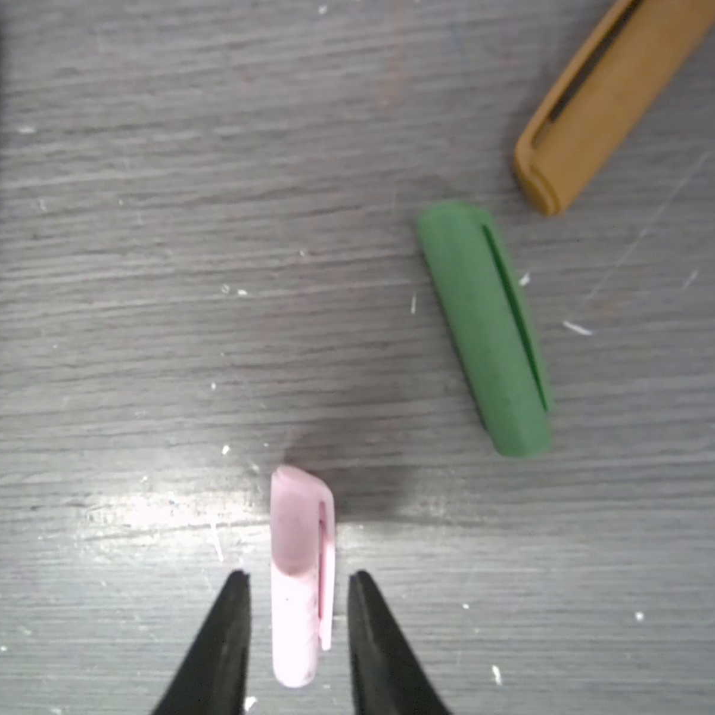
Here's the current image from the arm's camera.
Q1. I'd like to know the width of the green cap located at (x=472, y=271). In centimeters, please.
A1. 1.9 centimetres.

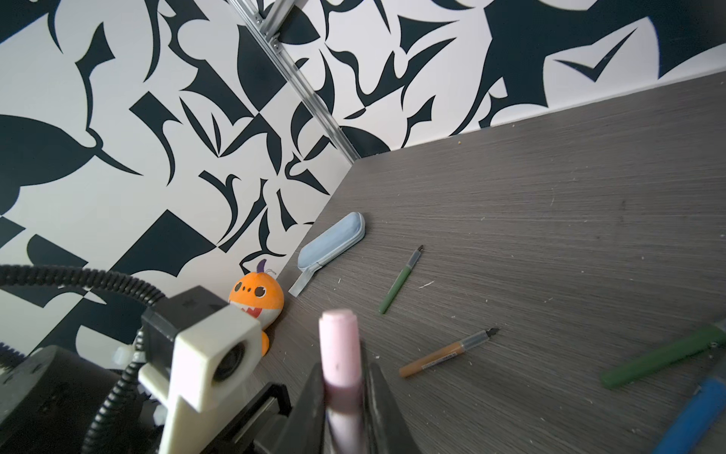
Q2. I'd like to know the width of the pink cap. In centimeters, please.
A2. 1.3 centimetres.

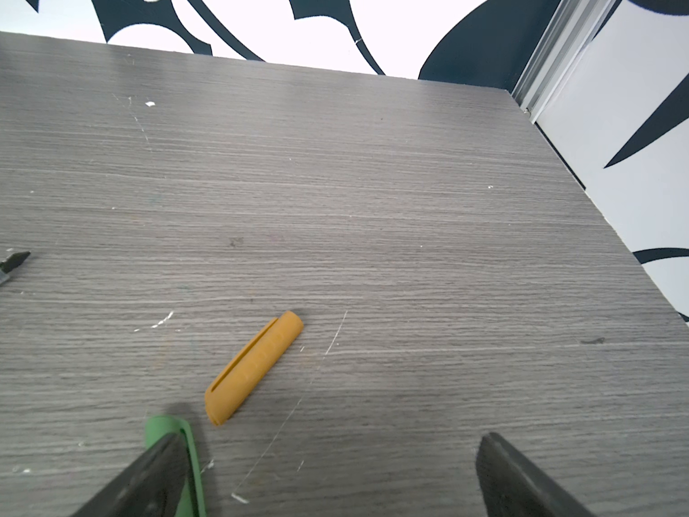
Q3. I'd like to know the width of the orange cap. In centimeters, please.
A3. 1.7 centimetres.

